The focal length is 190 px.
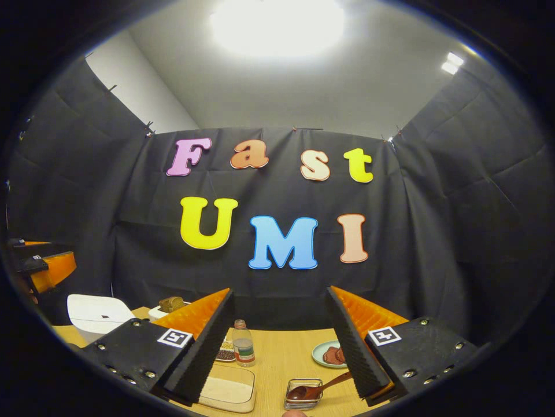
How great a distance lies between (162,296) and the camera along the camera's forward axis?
0.758 meters

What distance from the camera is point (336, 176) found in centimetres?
103.2

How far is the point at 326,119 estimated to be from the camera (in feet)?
7.272

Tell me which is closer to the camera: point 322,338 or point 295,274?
point 322,338

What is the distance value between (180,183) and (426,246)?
139.2 centimetres

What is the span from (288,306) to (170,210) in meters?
0.836

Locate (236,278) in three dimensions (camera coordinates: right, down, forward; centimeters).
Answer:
(-19.8, 37.9, 81.5)

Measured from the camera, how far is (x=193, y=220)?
90.7 cm

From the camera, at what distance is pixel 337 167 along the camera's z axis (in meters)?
1.058

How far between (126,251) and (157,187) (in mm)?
490

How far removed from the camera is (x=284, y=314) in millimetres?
750

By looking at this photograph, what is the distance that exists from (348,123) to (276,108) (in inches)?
39.51

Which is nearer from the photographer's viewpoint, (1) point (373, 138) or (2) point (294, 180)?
(2) point (294, 180)

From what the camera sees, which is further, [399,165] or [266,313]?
[399,165]

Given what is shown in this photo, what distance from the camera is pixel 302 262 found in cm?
84.7

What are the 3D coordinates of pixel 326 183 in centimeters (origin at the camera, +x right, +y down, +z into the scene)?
(27.3, -16.0, 100.8)

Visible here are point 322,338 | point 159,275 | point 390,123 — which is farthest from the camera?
point 390,123

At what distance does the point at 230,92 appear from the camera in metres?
1.959

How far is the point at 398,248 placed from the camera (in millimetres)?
810

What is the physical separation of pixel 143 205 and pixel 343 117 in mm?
2480

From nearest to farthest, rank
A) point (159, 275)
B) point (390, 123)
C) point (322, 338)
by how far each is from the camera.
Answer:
1. point (322, 338)
2. point (159, 275)
3. point (390, 123)

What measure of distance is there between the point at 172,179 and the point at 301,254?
2.877 ft

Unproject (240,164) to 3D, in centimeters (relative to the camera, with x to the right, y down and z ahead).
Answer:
(-21.6, -29.2, 103.9)
